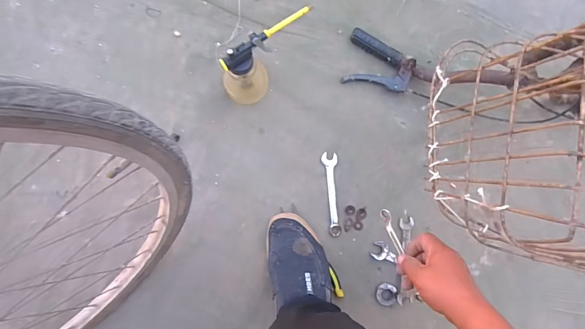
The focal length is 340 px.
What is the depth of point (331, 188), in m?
0.638
